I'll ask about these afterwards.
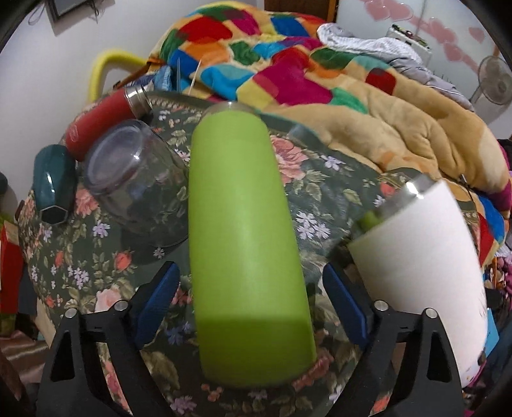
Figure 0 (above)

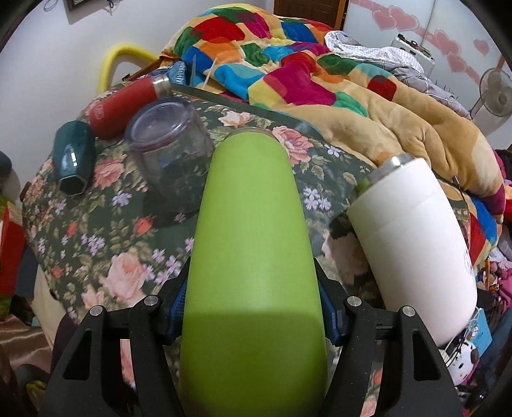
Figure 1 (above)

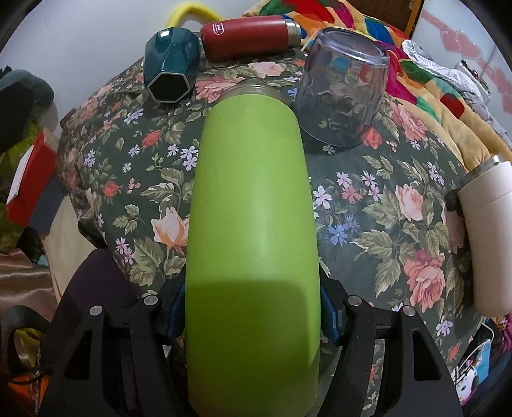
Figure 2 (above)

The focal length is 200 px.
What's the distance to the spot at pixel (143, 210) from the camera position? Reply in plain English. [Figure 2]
From where the picture was taken, the spot at pixel (143, 210) is about 5.4 inches away.
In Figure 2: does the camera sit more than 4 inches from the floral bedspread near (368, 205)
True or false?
True
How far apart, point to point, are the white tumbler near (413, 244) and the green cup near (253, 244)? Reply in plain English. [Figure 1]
A string stretched from the white tumbler near (413, 244) to the green cup near (253, 244) would measure 3.9 inches.
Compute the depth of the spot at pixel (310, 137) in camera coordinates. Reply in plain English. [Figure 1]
From the lens, the spot at pixel (310, 137) is about 8.2 inches away.
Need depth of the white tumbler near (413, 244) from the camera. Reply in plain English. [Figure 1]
In camera coordinates, the white tumbler near (413, 244) has a depth of 3.6 inches.
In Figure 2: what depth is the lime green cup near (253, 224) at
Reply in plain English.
The camera is separated from the lime green cup near (253, 224) by 2.9 inches.
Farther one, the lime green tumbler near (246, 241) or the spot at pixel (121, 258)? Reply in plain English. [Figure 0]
Comparing the spot at pixel (121, 258) and the lime green tumbler near (246, 241), the more distant object is the spot at pixel (121, 258).
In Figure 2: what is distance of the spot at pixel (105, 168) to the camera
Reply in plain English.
Measured from the camera, the spot at pixel (105, 168) is 6.2 inches away.
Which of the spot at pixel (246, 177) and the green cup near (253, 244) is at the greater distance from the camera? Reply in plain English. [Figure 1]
Measured from the camera, the farther of the spot at pixel (246, 177) and the green cup near (253, 244) is the spot at pixel (246, 177).
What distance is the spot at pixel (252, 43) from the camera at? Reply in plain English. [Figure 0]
The depth at the spot at pixel (252, 43) is 18.3 inches.
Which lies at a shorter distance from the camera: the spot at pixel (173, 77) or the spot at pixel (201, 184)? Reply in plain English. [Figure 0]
Out of the spot at pixel (173, 77) and the spot at pixel (201, 184), closest to the camera is the spot at pixel (201, 184).
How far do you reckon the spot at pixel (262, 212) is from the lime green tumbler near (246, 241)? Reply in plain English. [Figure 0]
The straight-line distance between the spot at pixel (262, 212) and the lime green tumbler near (246, 241) is 0.6 inches.
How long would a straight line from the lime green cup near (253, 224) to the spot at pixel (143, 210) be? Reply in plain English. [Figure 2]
distance from the lime green cup near (253, 224) to the spot at pixel (143, 210) is roughly 4.3 inches
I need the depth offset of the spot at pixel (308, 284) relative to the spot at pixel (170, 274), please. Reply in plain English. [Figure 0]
With the spot at pixel (170, 274) set to zero depth, the spot at pixel (308, 284) sits at 1.6 inches.
